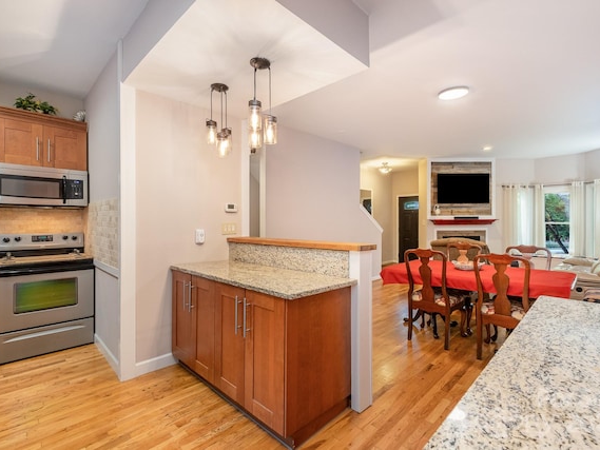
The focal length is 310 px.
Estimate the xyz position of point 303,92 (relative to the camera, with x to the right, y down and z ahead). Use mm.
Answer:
(29, -1104, 2594)

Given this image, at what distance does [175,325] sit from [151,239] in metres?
0.78

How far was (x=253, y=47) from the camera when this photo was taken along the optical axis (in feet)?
6.34

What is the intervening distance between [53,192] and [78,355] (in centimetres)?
166

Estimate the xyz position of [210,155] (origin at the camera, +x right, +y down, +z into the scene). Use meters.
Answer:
(-0.87, -0.68, 3.07)

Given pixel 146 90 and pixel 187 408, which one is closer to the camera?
pixel 187 408

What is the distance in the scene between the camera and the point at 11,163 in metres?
3.11

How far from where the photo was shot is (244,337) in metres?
1.99

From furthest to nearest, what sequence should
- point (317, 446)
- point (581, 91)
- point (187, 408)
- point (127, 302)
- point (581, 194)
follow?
point (581, 194) > point (581, 91) > point (127, 302) > point (187, 408) > point (317, 446)

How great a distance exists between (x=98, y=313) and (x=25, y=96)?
249 centimetres

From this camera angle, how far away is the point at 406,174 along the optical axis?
341 inches

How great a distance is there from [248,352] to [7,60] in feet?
11.0

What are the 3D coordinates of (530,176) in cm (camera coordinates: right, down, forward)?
(497, -104, 656)

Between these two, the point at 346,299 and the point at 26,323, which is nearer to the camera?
the point at 346,299

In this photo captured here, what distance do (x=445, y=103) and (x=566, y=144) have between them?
352 cm

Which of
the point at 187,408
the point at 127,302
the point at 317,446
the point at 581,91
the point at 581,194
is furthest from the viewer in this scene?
the point at 581,194

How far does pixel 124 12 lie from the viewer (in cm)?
223

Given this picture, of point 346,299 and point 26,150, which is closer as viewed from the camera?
point 346,299

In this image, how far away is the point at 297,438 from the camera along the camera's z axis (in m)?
1.80

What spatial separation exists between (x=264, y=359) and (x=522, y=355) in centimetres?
137

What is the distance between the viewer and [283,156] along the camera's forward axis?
177 inches

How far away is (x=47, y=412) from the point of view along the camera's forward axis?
2.16m

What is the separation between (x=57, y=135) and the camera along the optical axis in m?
3.36
